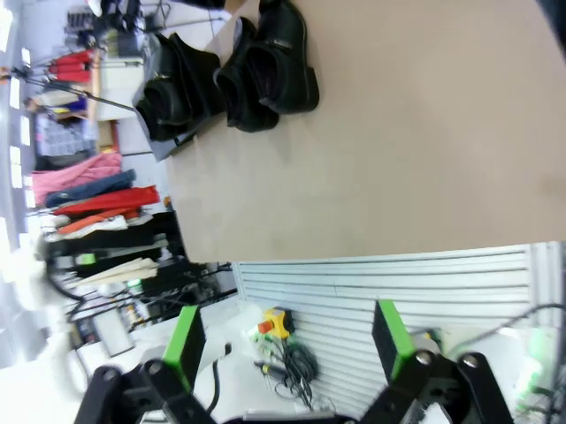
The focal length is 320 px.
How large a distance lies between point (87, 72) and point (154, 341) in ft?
11.49

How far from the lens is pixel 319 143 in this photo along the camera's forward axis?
55.4cm

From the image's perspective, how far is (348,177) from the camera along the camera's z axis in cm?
52.3

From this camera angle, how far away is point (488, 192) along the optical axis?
1.138 ft

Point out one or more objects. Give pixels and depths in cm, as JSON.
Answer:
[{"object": "stand", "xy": [166, 149], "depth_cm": 94.6}]

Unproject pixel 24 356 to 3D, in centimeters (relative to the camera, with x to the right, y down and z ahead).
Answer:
(-367.3, 193.8, 313.6)

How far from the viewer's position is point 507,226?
13.16 inches

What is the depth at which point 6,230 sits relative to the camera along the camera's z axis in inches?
140.52

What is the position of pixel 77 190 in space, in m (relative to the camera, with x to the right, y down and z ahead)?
(-1.358, -0.188, 1.798)

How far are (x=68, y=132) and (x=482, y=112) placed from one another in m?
6.49

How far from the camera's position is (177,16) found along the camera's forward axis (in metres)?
2.90

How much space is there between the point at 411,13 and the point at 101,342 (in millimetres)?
1380

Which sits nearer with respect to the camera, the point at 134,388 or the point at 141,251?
the point at 134,388

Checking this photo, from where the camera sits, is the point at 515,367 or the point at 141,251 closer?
the point at 515,367

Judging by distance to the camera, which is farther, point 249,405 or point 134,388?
point 249,405

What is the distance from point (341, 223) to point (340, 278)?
0.875 feet

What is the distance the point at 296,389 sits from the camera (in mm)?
996

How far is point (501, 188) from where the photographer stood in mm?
331
